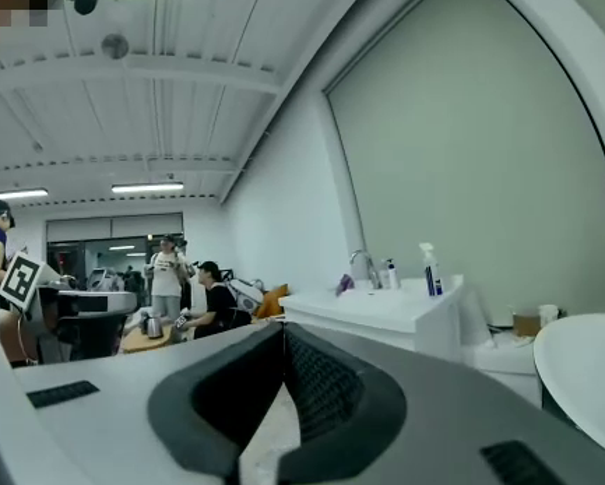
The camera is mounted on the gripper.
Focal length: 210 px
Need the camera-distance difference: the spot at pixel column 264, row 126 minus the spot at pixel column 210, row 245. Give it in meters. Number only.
-1.95

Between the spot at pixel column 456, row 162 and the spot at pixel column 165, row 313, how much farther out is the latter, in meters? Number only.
1.44

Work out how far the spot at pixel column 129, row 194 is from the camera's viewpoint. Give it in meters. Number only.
3.51

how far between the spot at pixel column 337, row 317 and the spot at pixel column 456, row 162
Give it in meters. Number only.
1.02

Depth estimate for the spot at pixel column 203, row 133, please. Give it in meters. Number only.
2.39

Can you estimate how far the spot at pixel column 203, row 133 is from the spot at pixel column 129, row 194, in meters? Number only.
2.59

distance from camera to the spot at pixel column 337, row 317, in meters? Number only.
0.92

